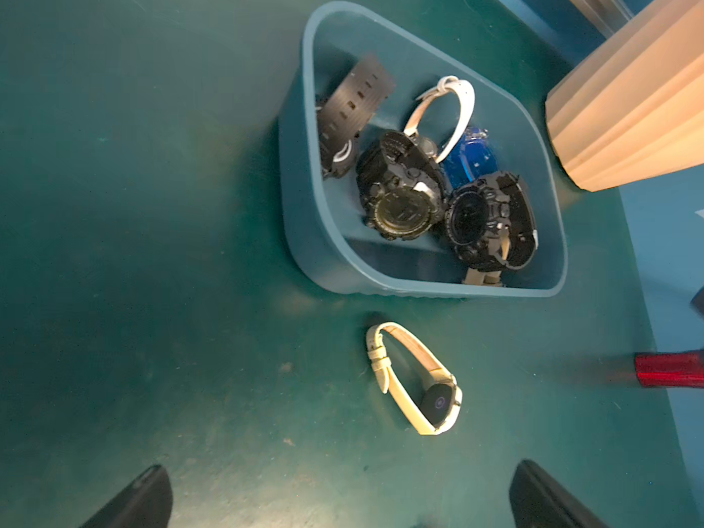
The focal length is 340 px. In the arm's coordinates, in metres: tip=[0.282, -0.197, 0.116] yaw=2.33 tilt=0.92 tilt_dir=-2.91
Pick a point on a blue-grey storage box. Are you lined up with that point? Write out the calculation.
Blue-grey storage box: at (349, 259)
Spot straight below the gripper: (233, 417)
Gap right in the picture ≈ 0.028 m
Gap up in the picture ≈ 0.069 m
Picture right, in the arm's axes = (cos(yaw), sin(yaw)) = (cos(2.33), sin(2.33)) = (-0.688, 0.725)
Picture up, in the arm's axes = (-sin(yaw), cos(yaw)) = (-0.725, -0.688)
Move = gap right × picture right + gap up × picture up = 0.028 × (-0.688, 0.725) + 0.069 × (-0.725, -0.688) = (-0.069, -0.027) m
New position = tip + move = (0.282, -0.197) + (-0.069, -0.027) = (0.213, -0.224) m
Length of the move = √((-0.069)² + (-0.027)²) = 0.074 m
Lined up (within 0.02 m)? 0.074 ≥ 0.02, so no
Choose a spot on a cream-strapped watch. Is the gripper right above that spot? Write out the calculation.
Cream-strapped watch: at (433, 416)
Spot straight below the gripper: (233, 417)
Gap right in the picture ≈ 0.127 m
Gap up in the picture ≈ -0.006 m
Picture right, in the arm's axes = (cos(yaw), sin(yaw)) = (cos(2.33), sin(2.33)) = (-0.688, 0.725)
Picture up, in the arm's axes = (-sin(yaw), cos(yaw)) = (-0.725, -0.688)
Move = gap right × picture right + gap up × picture up = 0.127 × (-0.688, 0.725) + (-0.006) × (-0.725, -0.688) = (-0.083, 0.096) m
New position = tip + move = (0.282, -0.197) + (-0.083, 0.096) = (0.199, -0.101) m
Length of the move = √((-0.083)² + 0.096²) = 0.127 m
Lined up (within 0.02 m)? 0.127 ≥ 0.02, so no
